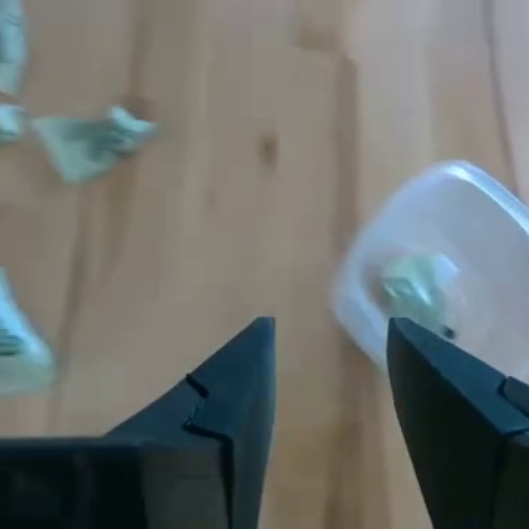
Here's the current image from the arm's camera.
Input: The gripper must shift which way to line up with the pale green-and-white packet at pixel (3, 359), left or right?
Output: left
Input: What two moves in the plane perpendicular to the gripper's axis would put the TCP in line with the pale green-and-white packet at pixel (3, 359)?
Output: 120 millimetres left and 40 millimetres down
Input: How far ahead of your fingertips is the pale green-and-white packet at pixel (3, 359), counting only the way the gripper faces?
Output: 57 millimetres
